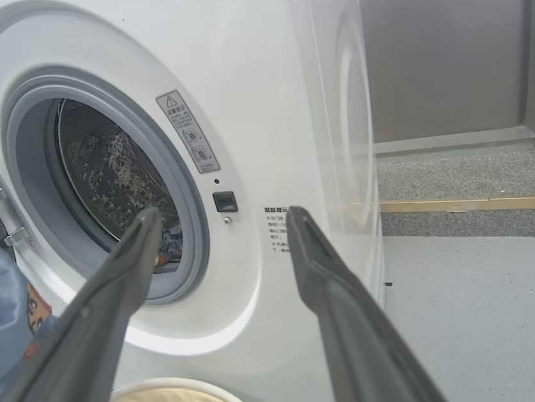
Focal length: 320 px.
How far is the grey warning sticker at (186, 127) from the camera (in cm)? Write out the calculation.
Physical size ~ 8.5 cm
Edges: (166, 93), (213, 171)
Apparent size = sqrt((213 - 166)**2 + (171 - 93)**2) = 91 px
Depth = focal length * physical size / apparent size = 320 * 8.5 / 91 = 29.9 cm
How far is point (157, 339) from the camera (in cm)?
49.1
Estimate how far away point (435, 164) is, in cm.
96.9
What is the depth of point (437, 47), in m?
0.95
